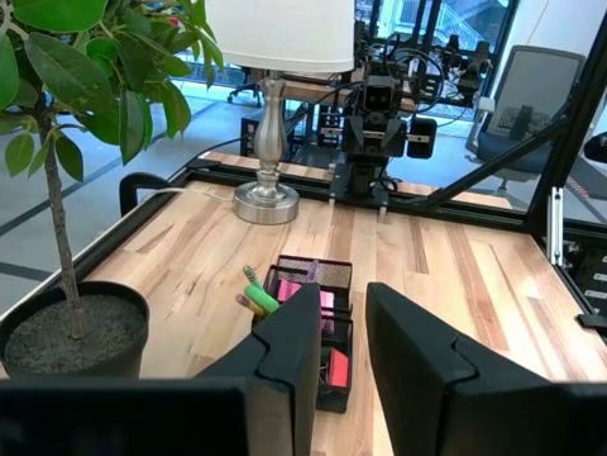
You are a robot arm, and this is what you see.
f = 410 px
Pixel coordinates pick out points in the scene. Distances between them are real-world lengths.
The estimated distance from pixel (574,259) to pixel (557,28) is 350 cm.
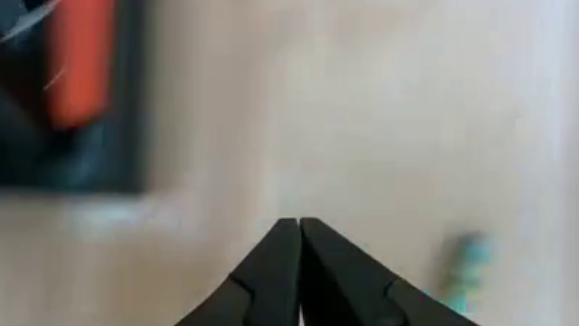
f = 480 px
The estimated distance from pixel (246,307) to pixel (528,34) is 11 cm.
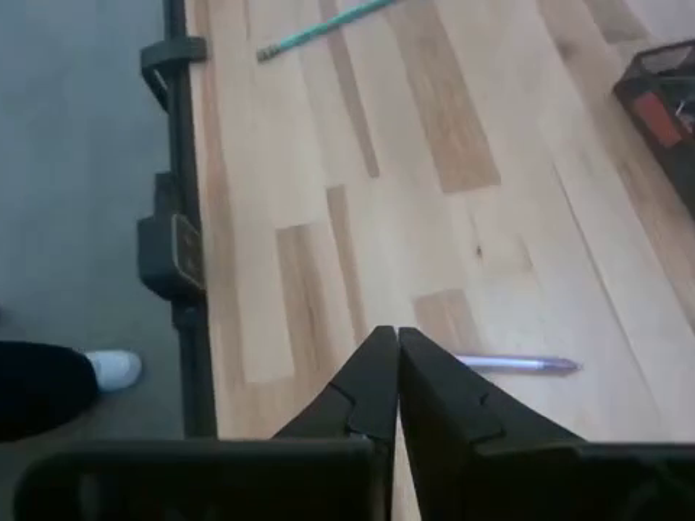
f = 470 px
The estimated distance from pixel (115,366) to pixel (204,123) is 93 cm.
